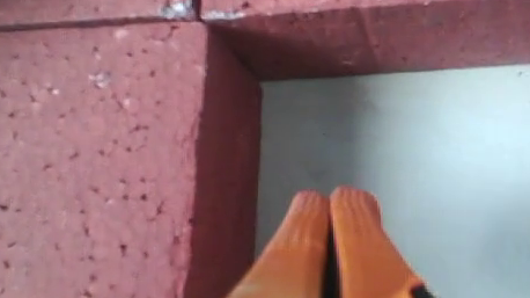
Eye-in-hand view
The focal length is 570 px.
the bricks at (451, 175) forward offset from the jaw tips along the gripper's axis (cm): 3.7
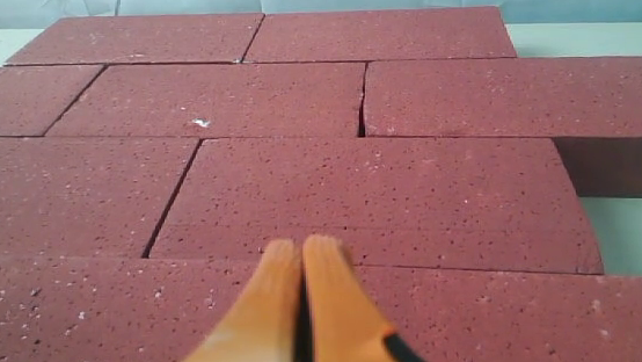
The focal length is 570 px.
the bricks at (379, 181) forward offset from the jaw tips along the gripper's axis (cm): 21.5
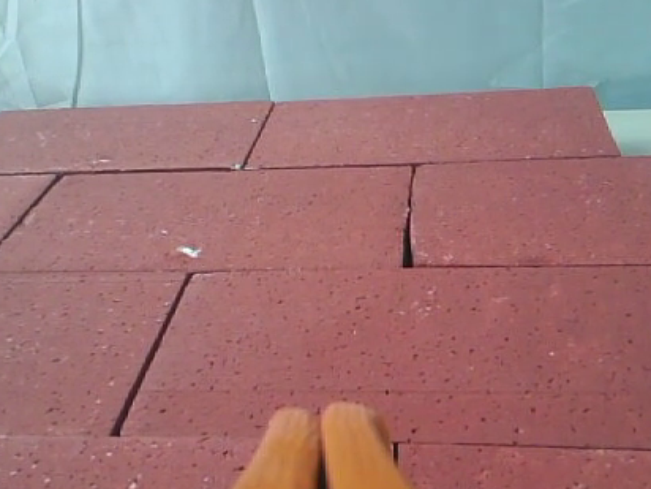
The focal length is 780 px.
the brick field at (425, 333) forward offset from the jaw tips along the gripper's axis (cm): 21.2
